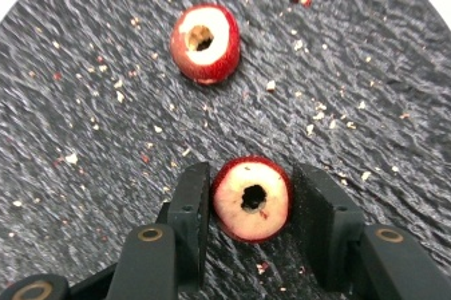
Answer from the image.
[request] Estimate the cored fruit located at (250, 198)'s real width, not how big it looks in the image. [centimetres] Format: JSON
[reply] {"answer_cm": 2.2}
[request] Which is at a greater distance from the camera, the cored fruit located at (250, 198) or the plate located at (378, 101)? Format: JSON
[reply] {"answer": "plate"}
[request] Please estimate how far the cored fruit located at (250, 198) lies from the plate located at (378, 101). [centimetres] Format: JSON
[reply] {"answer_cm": 6.7}
